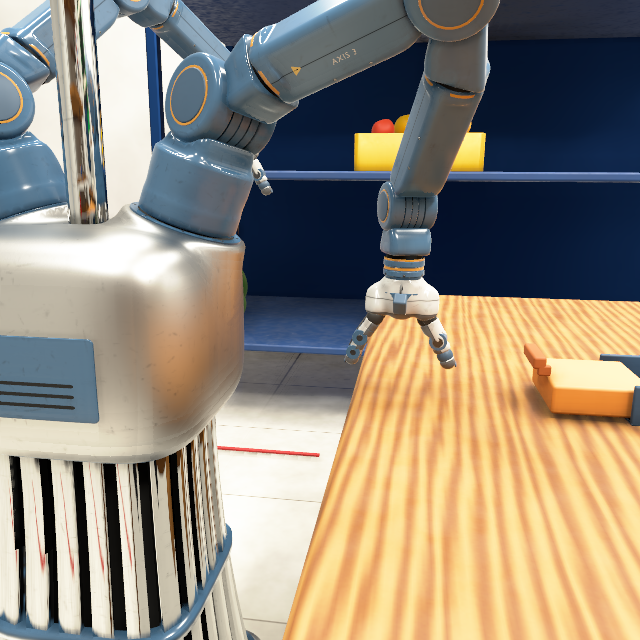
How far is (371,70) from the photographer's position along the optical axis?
341.5 cm

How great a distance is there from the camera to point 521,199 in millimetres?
3448

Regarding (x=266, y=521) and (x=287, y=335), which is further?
(x=287, y=335)

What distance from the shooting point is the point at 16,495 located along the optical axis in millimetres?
800

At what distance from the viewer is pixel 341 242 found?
365.6 centimetres

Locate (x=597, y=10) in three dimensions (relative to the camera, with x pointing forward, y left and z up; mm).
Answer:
(2703, -1246, 1389)

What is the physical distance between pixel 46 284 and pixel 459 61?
518mm

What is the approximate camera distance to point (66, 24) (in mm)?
737

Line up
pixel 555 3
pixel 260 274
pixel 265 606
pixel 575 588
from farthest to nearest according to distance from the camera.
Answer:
1. pixel 260 274
2. pixel 555 3
3. pixel 265 606
4. pixel 575 588

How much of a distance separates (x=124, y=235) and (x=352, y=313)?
8.658 feet

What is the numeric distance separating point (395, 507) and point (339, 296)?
3157mm

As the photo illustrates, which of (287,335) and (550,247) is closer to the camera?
(287,335)

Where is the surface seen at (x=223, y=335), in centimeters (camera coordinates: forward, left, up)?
(83.2, 13.3, -2.1)

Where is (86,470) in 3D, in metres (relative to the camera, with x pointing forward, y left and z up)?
(0.769, 0.298, -0.192)

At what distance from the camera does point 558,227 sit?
11.322 ft

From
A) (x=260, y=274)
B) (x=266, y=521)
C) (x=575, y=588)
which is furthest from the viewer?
(x=260, y=274)

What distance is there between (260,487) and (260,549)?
38.2 cm

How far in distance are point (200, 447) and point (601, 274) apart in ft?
10.417

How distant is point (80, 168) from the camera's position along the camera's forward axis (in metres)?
0.775

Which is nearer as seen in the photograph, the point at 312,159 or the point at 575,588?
the point at 575,588

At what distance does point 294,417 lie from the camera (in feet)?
9.379

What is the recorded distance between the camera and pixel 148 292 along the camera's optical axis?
2.222ft

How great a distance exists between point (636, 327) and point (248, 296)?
2.707 metres
